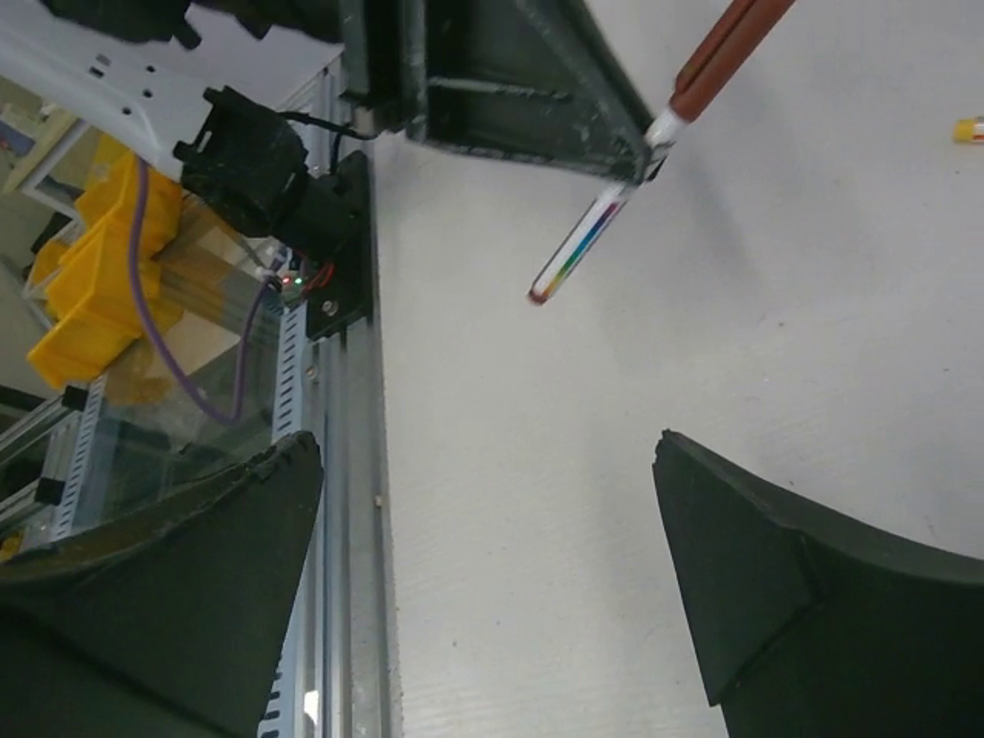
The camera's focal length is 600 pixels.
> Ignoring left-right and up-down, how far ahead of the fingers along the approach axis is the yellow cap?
17.4 cm.
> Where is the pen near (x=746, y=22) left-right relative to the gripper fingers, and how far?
Right 7.0 cm.
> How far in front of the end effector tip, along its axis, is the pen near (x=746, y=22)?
9.6 cm.
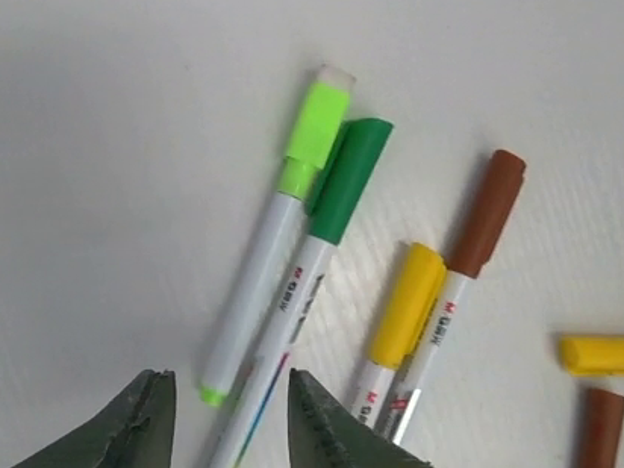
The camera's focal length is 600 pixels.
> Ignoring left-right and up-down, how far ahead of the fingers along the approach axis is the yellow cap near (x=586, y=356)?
3.6 cm.
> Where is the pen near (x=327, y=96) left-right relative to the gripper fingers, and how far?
Right 2.9 cm.
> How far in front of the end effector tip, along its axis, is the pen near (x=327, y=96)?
8.3 cm.
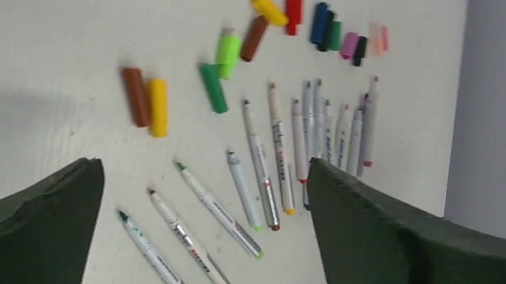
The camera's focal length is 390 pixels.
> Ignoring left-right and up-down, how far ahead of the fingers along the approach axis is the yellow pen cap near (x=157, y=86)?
10.9 cm.
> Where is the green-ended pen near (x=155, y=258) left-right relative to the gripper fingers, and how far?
Left 3.6 cm.
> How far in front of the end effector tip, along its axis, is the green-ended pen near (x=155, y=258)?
2.2 cm.
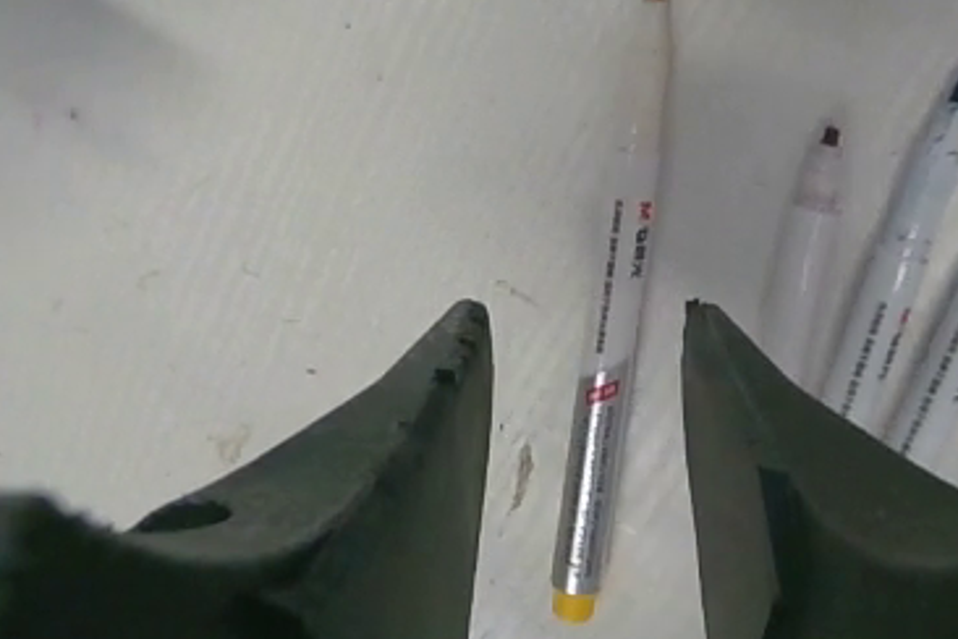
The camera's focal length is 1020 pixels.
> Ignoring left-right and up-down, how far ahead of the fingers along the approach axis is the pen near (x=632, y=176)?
5.2 cm.
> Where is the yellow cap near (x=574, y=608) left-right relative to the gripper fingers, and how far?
Left 0.4 cm.
